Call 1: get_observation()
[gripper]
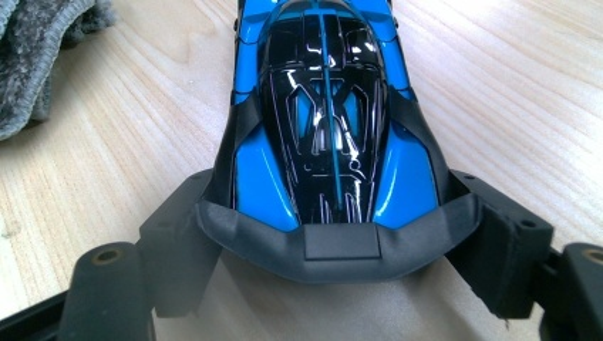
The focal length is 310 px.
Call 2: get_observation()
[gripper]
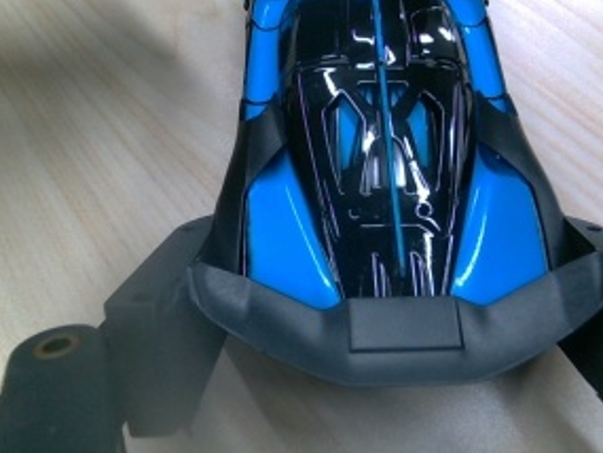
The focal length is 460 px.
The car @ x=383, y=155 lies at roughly 8 centimetres from the camera.
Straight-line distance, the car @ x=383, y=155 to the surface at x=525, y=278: 3 centimetres.
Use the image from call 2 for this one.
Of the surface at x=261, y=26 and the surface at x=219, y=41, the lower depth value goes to the surface at x=261, y=26.
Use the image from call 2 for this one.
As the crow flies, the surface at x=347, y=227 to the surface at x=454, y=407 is 5 centimetres.
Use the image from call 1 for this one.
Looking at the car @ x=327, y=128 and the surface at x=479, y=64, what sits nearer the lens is the car @ x=327, y=128.
